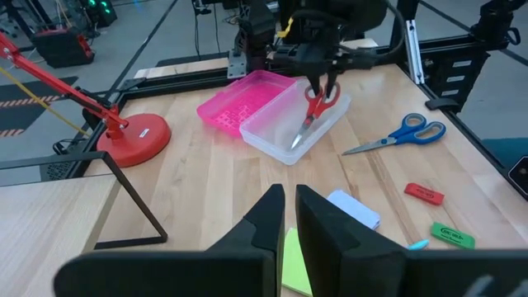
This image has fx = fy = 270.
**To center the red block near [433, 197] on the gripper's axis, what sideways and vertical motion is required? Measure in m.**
Move 0.230 meters right and 0.138 meters down.

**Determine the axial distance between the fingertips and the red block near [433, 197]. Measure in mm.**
Still 240 millimeters.

